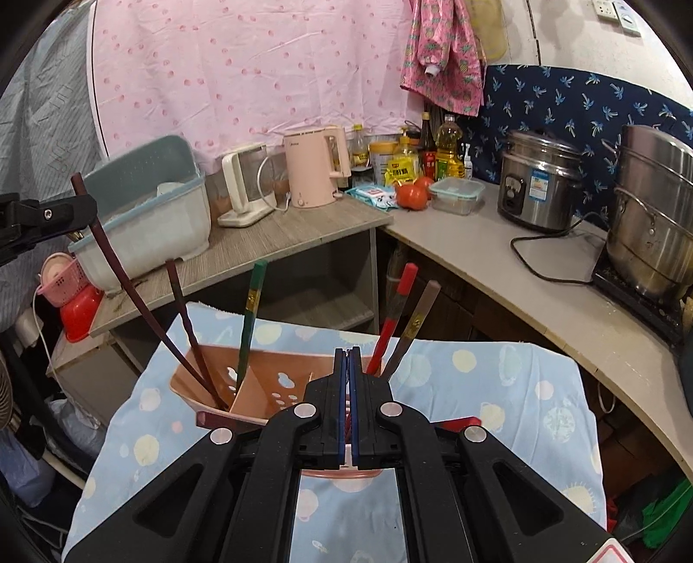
Q1. Find the distance between the green chopstick near 250,321 and point 228,331. A rough figure will do. Write numbers in words.
A1. twenty-eight centimetres

Q2. What's the distance between point 568,234 and point 364,517? A rough figure will do. Write numbers in words.
A2. eighty-five centimetres

Q3. Is point 236,72 further back in the scene than the green chopstick near 250,321? Yes or no?
A3. yes

Q4. Which lies at a shorter distance from the camera: point 364,517 or point 141,152?
A4. point 364,517

Q5. What's the length of the vector from point 315,440 to point 236,72? A rough figure will do. Write numbers in words.
A5. ninety-three centimetres

Q6. Which object has the greater depth, point 228,331 or point 568,234?
A6. point 568,234

Q7. Work out how far point 141,152 is from point 484,206. A rough figure will do. Write numbers in words.
A7. one hundred two centimetres

Q8. Say the depth of point 484,206. A rough figure will do. Write numbers in words.
A8. seventy-six centimetres

